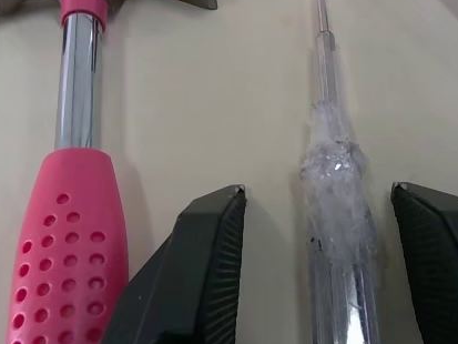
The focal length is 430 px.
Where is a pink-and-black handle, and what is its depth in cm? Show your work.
Position in the image: (70, 277)
Endpoints: (27, 206), (122, 217)
Size in the image = √((122 - 27)² + (217 - 206)²) = 96 px
Physical size ≈ 1.9 cm
Depth = focal length · physical size / size in the image = 430 · 1.9 / 96 = 8.5 cm
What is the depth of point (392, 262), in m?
0.096
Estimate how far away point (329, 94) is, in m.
0.116
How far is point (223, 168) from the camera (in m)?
0.109
